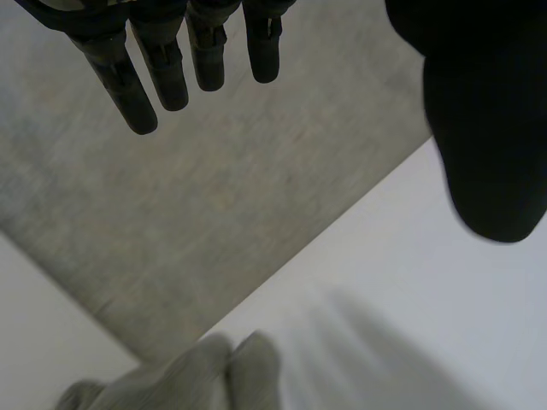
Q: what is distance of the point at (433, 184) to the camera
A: 44 cm
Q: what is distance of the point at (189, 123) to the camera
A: 49 cm
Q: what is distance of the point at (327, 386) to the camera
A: 29 cm
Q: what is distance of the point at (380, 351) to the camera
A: 28 cm
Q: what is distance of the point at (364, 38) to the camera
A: 52 cm
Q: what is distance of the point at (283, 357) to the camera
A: 36 cm
